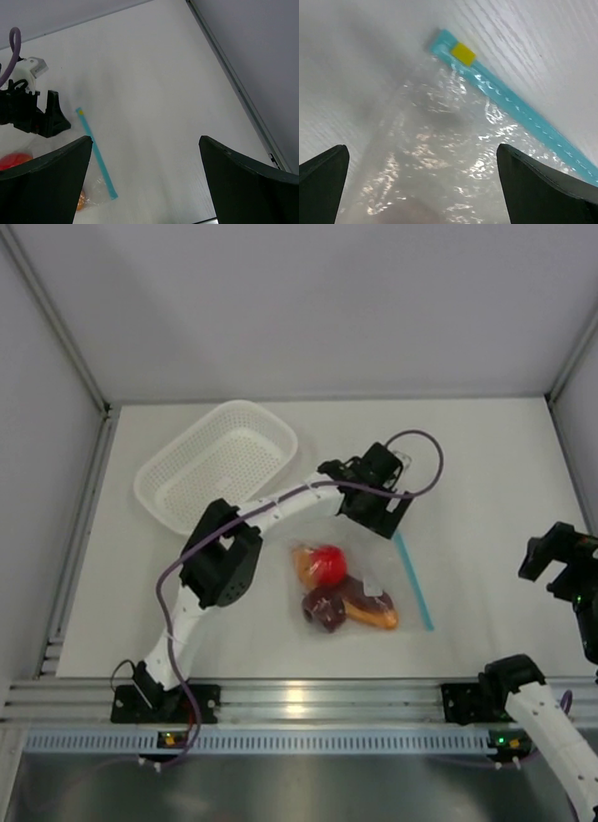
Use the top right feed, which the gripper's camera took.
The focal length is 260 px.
Question: Can you see if the strip at <517, 105> is left of the fingertips? (yes/no)
Answer: No.

Question: Distance from the jaw tips to the strip at <517, 105> along the approach axis (inches)? Answer in a sentence.
Answer: I'd say 1.5 inches.

